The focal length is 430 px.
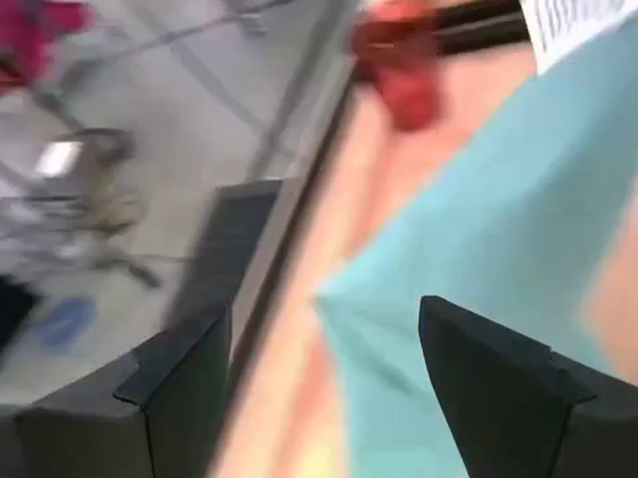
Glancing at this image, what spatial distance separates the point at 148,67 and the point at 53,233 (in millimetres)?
1569

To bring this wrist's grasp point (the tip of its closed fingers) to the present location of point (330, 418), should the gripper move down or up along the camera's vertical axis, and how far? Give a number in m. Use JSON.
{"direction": "down", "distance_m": 0.126}

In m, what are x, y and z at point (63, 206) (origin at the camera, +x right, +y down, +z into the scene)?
(-1.515, -0.193, 2.438)

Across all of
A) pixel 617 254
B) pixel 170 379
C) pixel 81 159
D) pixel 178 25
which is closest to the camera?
pixel 170 379

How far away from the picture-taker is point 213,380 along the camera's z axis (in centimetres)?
8.1

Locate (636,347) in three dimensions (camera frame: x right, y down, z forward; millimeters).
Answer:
(205, 70, 290)

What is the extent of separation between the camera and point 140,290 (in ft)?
5.937

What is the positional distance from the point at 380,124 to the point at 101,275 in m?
1.885

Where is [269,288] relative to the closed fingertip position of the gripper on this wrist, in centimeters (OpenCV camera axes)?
(-5.5, 3.1, 33.0)

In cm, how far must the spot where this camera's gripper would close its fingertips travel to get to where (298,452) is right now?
27.9

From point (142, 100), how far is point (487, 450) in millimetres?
3291

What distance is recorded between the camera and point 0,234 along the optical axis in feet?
7.028

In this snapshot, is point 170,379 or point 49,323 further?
point 49,323

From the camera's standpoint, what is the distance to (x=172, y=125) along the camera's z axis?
8.325 feet

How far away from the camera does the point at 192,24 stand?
322.7cm

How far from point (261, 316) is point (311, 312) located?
0.055m

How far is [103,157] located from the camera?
262.2cm

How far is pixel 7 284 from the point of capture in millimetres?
1967

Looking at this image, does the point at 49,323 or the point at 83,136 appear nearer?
the point at 49,323

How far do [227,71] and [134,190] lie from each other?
3.079 ft

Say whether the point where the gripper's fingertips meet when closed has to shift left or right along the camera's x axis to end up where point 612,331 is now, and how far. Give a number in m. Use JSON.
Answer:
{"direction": "right", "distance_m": 0.194}

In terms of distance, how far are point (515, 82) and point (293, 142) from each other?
1.531 metres

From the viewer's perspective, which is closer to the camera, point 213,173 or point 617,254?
point 617,254

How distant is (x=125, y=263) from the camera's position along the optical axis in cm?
194.4

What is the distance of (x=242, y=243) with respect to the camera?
830 millimetres

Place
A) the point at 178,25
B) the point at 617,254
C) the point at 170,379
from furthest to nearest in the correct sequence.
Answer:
1. the point at 178,25
2. the point at 617,254
3. the point at 170,379

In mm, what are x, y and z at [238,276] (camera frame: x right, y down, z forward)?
(-149, 70, 783)
